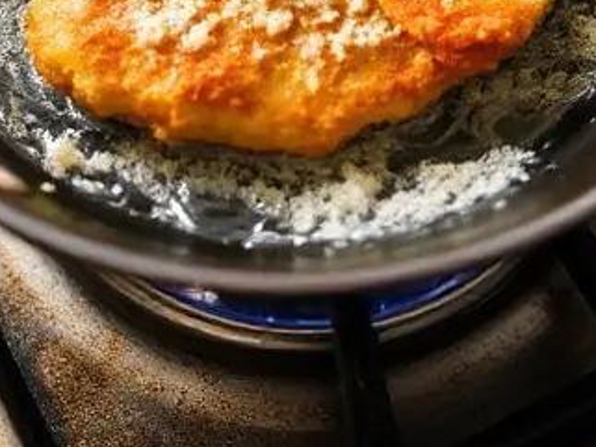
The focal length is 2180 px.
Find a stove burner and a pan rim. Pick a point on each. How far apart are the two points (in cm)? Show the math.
Stove burner: pixel (307, 314), depth ≈ 56.5 cm
Pan rim: pixel (314, 268), depth ≈ 52.5 cm
Offset across the image ≈ 1.9 cm
Depth offset = 56.5 - 52.5 = 4.0 cm
Distance = √(offset across the image² + depth offset²) = √(1.9² + 4.0²) = 4.4 cm
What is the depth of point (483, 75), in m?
0.594
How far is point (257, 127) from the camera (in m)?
0.569
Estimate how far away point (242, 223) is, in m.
0.569
